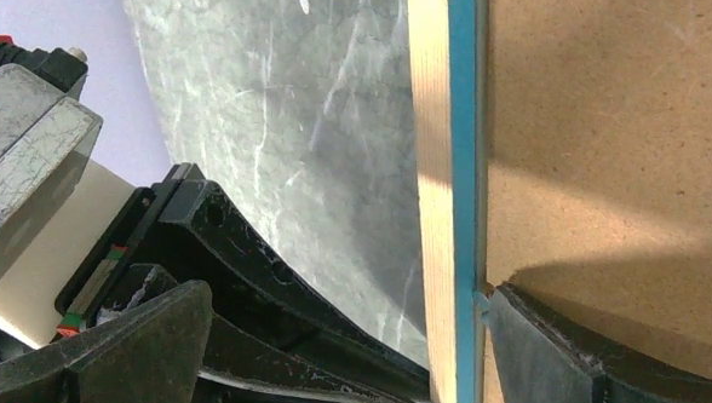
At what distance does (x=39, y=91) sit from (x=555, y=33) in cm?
11.6

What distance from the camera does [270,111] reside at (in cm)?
27.1

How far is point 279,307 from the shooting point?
0.595ft

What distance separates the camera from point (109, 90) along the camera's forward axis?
1.611ft

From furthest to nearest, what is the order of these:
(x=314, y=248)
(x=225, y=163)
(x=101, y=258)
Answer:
(x=225, y=163) > (x=314, y=248) > (x=101, y=258)

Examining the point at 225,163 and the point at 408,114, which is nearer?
the point at 408,114

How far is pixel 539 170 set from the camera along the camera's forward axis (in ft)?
0.407

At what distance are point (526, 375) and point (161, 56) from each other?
39.0 centimetres

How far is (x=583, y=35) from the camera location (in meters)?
0.104

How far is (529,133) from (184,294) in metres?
0.092

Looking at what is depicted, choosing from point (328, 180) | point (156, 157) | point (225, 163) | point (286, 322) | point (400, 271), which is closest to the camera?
point (286, 322)

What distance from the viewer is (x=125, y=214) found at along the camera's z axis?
173 millimetres

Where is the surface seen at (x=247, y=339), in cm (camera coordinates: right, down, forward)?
(-3.5, 4.5, 17.1)

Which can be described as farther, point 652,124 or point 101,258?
point 101,258

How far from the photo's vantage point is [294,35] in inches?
8.74

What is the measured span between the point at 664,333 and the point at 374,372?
10.3 cm

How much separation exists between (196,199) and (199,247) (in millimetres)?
16

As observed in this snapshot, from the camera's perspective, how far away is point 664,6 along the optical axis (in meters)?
0.090

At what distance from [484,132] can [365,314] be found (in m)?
0.153

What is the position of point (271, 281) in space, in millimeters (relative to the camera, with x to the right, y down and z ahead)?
(-29, 28, 184)

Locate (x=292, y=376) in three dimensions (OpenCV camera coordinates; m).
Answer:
(-0.021, 0.059, 0.173)

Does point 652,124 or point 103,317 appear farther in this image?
point 103,317

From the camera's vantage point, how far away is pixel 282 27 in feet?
0.746
